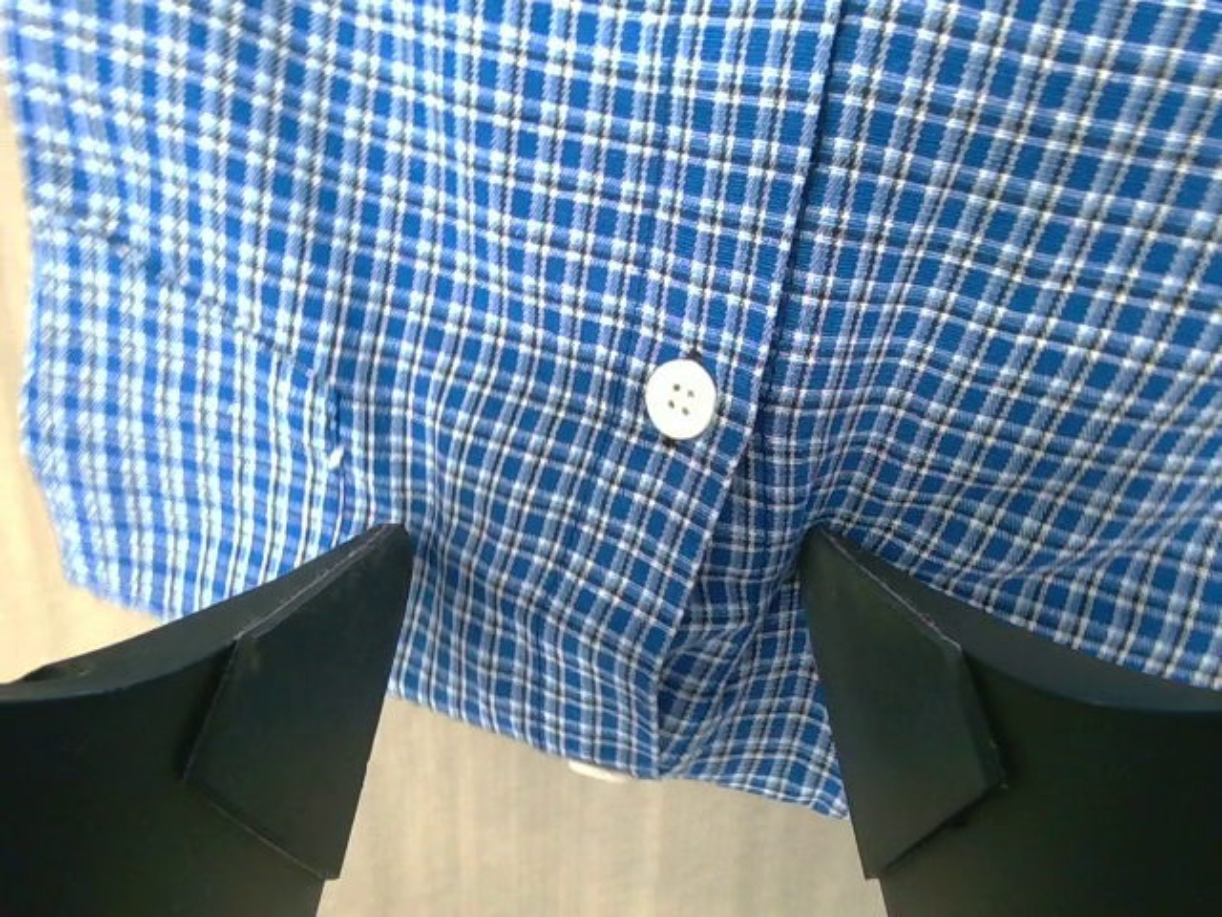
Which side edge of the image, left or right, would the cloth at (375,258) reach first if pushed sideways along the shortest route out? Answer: left
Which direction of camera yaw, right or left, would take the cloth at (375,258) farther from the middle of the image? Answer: right
